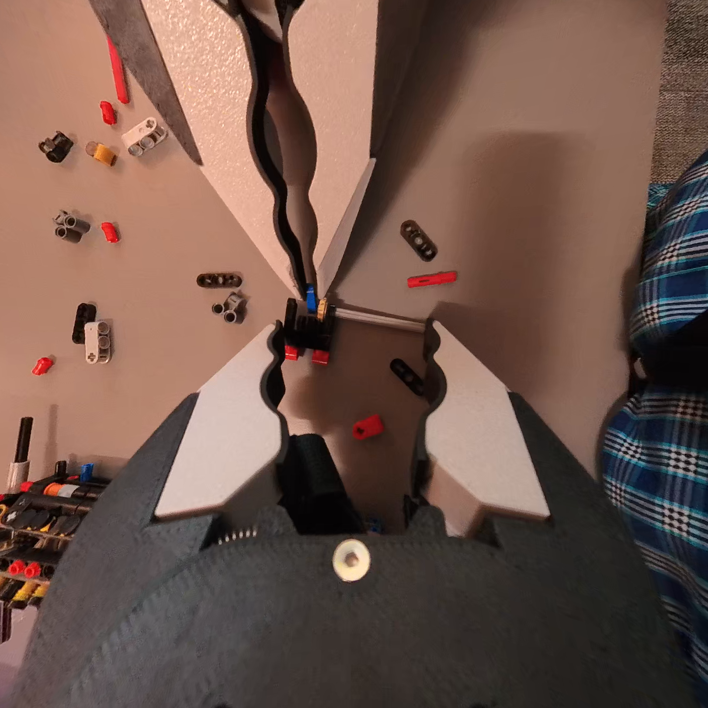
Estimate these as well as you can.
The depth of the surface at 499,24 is 14.8 centimetres.
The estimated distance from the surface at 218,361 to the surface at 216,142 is 10.2 centimetres.
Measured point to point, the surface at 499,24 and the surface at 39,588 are 34.8 centimetres apart.
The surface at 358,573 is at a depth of 5.0 centimetres.
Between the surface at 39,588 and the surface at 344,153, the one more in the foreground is the surface at 344,153.
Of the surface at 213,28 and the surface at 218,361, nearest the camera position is the surface at 213,28.
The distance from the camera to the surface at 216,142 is 9.7 centimetres.
